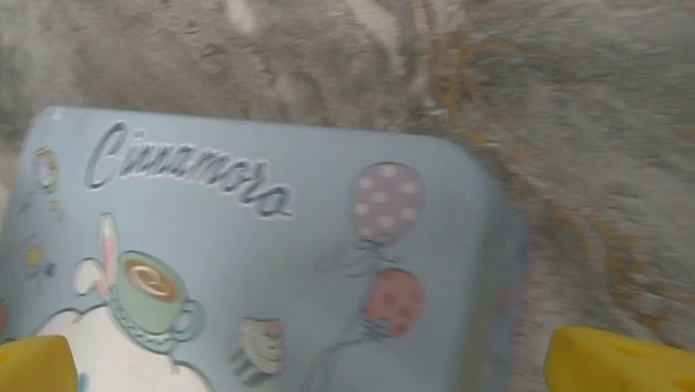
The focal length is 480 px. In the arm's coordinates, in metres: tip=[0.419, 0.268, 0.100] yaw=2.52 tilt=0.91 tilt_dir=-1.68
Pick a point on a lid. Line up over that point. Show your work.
Lid: pixel (279, 284)
Going straight down, the gripper lands at: (323, 353)
Gap right in the picture: about -0.010 m
Gap up in the picture: about 0.014 m
Picture right, in the arm's axes = (cos(yaw), sin(yaw)) = (cos(2.52), sin(2.52)) = (-0.813, 0.582)
Picture up, in the arm's axes = (-sin(yaw), cos(yaw)) = (-0.582, -0.813)
Move = gap right * picture right + gap up * picture up = -0.010 * (-0.813, 0.582) + 0.014 * (-0.582, -0.813) = (0.000, -0.017) m
Goal = tip + move = (0.419, 0.268) + (0.000, -0.017) = (0.419, 0.251) m
Distance to move = sqrt(0.000^2 + (-0.017)^2) = 0.017 m
Lined up already (within 0.02 m)? 0.017 < 0.02, so yes
